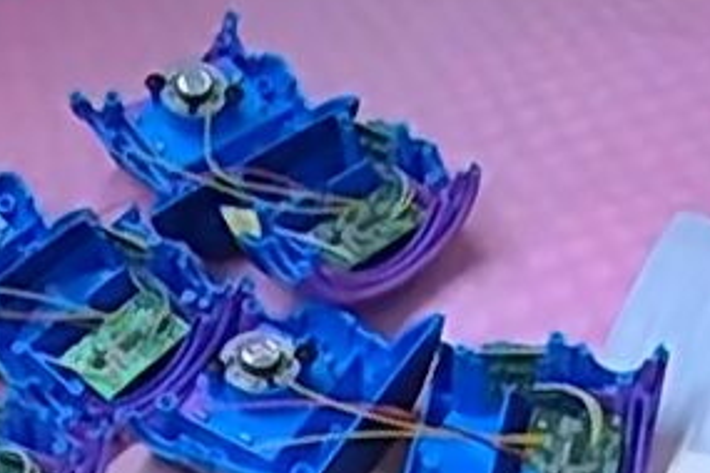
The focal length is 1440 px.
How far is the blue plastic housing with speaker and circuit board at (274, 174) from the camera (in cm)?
56.8
